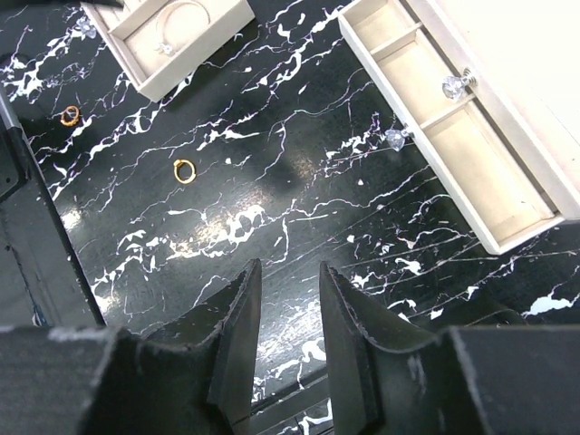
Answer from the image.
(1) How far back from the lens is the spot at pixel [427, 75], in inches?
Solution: The camera is separated from the spot at pixel [427, 75] by 11.5 in.
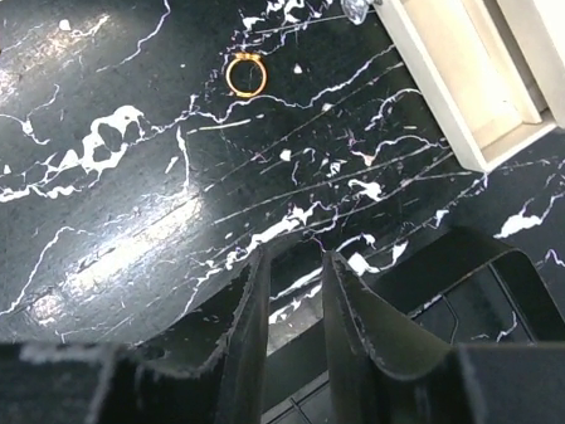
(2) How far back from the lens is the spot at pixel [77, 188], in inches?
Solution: The camera is separated from the spot at pixel [77, 188] by 10.8 in.
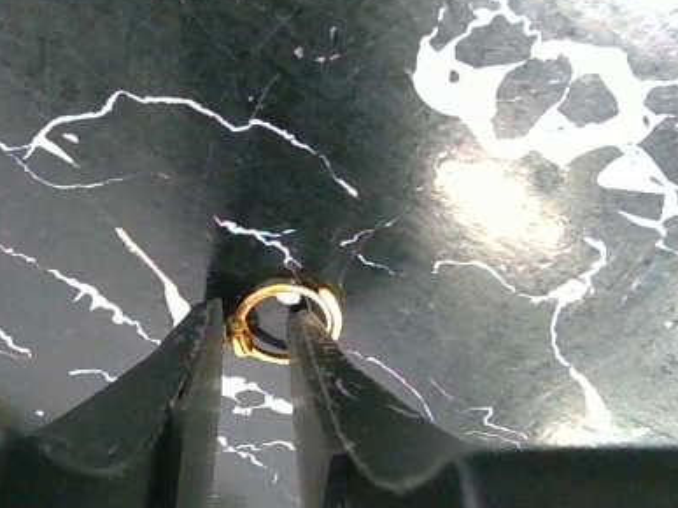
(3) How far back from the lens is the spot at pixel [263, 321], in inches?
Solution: The camera is separated from the spot at pixel [263, 321] by 6.0 in.
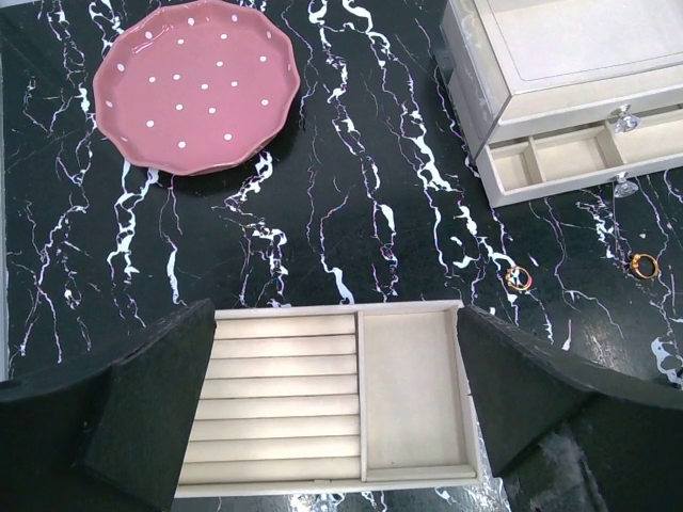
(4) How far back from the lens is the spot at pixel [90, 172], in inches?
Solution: The camera is separated from the spot at pixel [90, 172] by 15.5 in.
